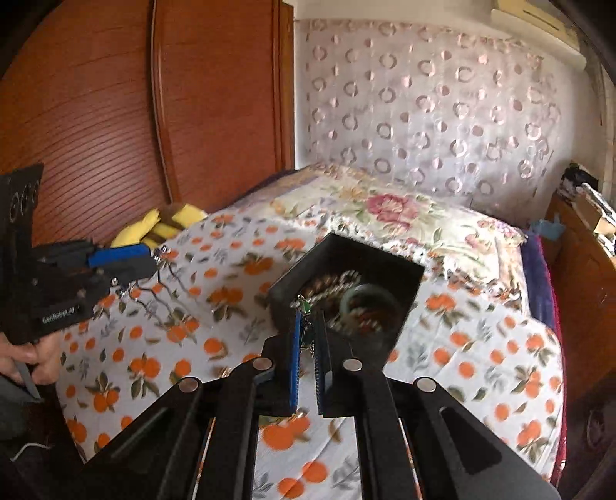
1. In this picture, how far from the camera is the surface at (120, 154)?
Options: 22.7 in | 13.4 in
22.7 in
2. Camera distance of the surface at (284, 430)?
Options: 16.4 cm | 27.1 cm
16.4 cm
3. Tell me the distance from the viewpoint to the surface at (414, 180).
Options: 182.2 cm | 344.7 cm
182.2 cm
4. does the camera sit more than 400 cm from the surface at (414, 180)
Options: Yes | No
No
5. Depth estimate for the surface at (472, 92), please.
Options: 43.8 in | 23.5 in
43.8 in
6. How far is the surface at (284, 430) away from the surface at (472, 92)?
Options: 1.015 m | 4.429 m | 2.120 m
2.120 m
